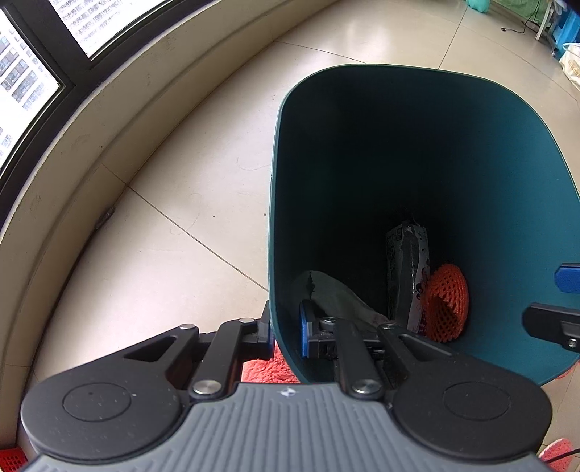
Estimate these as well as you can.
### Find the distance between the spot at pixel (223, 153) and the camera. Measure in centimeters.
51.2

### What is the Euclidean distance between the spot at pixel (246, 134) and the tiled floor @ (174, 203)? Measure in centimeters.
19.9

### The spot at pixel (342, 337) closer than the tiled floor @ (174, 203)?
yes

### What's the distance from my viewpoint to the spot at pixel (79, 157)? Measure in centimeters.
41.2

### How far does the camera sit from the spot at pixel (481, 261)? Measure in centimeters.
25.1

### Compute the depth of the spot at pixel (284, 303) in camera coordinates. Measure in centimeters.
12.6

